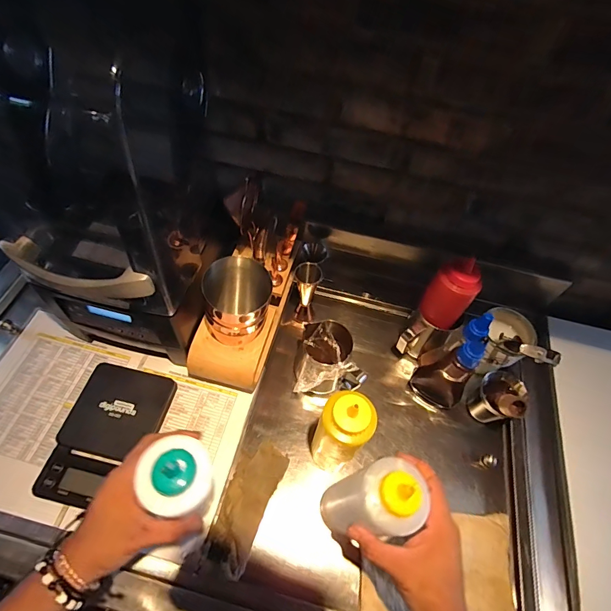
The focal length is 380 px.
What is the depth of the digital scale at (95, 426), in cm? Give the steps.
Endpoints: (143, 371), (65, 505)
Real size ≈ 22.4 cm
Apparent size = √((143 - 65)² + (505 - 371)²) = 155 px
Distance from the camera = focal length × real size / apparent size = 380 × 22.4 / 155 = 54.9 cm
